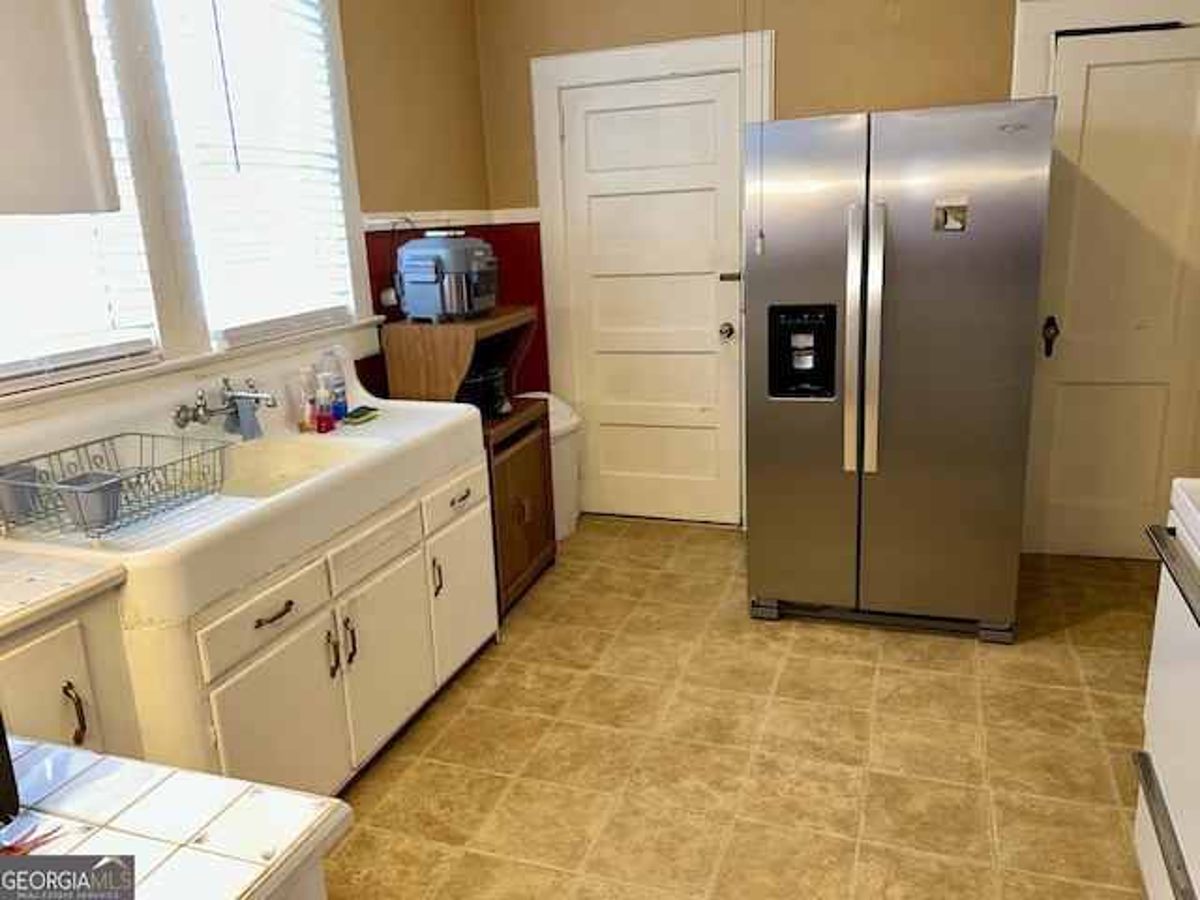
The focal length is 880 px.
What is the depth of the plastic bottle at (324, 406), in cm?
273.2
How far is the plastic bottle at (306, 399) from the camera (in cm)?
276.1
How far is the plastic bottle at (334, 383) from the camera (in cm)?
283.6
